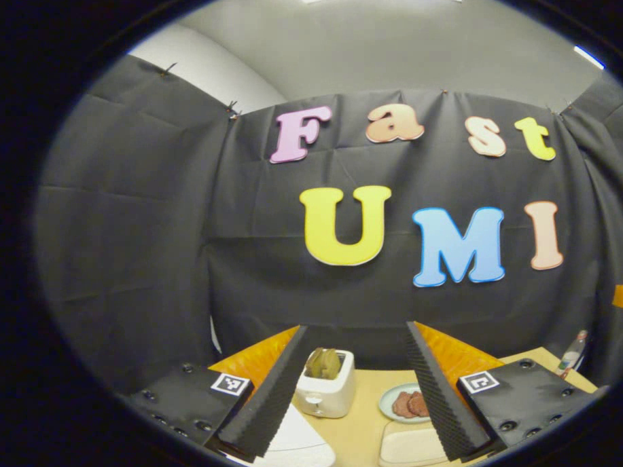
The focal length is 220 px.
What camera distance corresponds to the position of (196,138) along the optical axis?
0.897 metres

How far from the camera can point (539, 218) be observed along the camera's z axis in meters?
0.454

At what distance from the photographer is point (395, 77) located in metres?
1.582

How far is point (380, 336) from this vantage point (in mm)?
675

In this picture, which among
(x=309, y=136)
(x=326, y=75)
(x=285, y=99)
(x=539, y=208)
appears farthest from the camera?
(x=285, y=99)

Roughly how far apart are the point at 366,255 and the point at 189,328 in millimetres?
860

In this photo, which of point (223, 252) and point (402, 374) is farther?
point (223, 252)

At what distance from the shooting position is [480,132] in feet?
1.905

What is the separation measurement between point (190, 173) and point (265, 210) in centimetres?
45.1

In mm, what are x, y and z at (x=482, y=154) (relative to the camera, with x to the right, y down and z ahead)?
(623, -350, 576)

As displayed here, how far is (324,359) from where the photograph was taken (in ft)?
1.493

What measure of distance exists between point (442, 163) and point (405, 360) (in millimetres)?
857

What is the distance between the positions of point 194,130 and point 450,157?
1.179 m

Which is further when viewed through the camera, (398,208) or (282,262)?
(282,262)

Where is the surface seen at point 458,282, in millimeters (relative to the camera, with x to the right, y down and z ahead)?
(481, 190, 588)

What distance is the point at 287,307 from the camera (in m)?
0.805

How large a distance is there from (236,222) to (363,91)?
37.56 inches

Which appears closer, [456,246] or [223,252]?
[456,246]

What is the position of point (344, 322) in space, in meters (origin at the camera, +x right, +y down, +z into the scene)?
(0.106, 0.371, 0.727)

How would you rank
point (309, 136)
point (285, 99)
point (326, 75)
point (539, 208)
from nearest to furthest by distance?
point (539, 208) → point (309, 136) → point (326, 75) → point (285, 99)

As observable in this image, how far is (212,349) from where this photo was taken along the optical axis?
2.824 feet

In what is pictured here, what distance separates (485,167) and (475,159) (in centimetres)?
5.3

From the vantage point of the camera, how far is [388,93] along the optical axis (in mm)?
798
